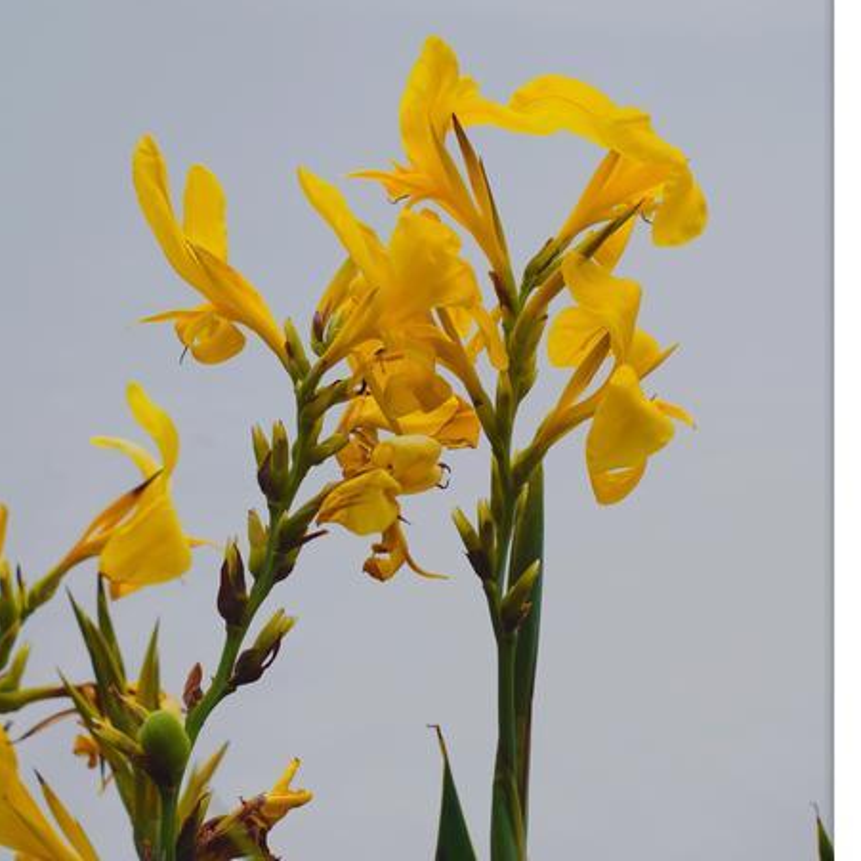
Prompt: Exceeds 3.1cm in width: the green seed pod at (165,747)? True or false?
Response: False

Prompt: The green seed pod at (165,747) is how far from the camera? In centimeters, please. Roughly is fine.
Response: ~90cm

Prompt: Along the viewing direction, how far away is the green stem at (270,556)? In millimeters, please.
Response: ~909mm

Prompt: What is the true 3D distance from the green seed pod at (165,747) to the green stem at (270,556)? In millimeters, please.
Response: ~67mm

